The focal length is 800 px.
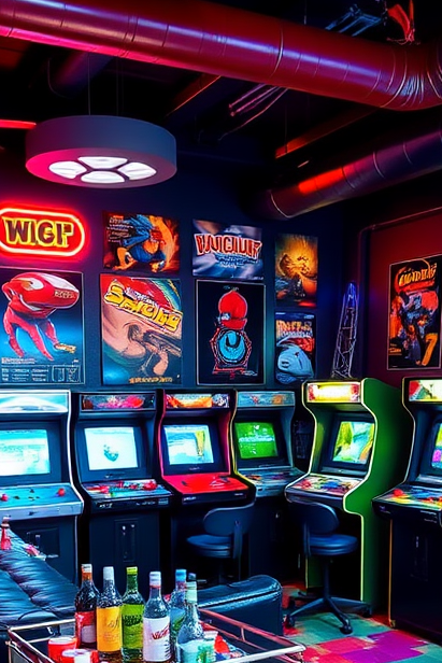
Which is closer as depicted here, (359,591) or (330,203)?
(359,591)

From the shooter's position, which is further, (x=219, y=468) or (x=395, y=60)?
(x=219, y=468)

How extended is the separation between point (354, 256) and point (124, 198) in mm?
2195

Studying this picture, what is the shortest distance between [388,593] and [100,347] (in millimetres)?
2940

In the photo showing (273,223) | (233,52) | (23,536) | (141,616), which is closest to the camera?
(141,616)

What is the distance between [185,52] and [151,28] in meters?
0.20

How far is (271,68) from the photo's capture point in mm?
4287

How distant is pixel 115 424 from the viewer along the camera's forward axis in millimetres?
6112

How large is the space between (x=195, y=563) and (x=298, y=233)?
3.19m

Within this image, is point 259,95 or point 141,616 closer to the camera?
point 141,616

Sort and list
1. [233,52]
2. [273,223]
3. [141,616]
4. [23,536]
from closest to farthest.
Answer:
1. [141,616]
2. [233,52]
3. [23,536]
4. [273,223]

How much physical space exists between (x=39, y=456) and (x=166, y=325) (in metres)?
1.73

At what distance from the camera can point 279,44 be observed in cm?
424

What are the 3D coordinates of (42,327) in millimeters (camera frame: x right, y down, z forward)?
(-1378, -2, 6266)

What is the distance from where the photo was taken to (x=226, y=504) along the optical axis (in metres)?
5.93

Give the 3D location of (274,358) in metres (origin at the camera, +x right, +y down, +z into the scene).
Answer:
(0.48, 0.28, 7.31)

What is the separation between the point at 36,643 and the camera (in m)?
2.26

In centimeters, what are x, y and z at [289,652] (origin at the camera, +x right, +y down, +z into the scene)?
(19, 87, 207)

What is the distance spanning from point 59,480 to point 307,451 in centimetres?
226

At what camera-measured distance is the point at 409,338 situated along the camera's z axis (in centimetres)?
681

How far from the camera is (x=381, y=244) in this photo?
7.29 meters

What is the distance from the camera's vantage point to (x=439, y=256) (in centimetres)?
661

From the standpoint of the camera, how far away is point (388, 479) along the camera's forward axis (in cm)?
586
